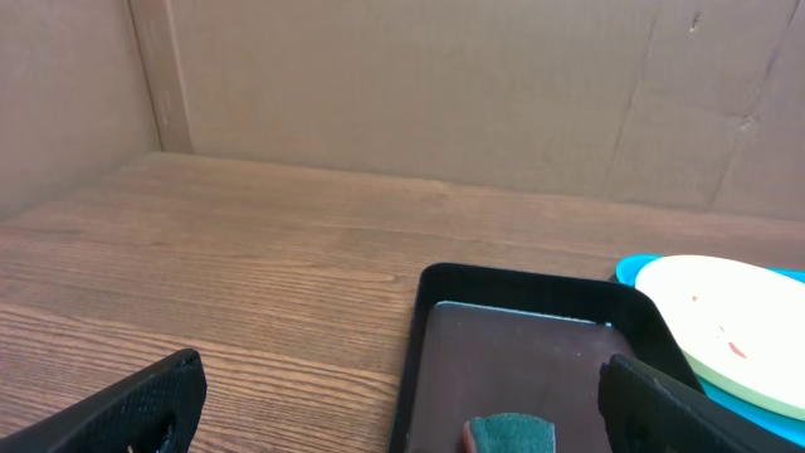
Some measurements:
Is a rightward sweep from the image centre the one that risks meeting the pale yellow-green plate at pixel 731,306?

yes

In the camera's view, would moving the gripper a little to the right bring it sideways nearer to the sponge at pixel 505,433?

yes

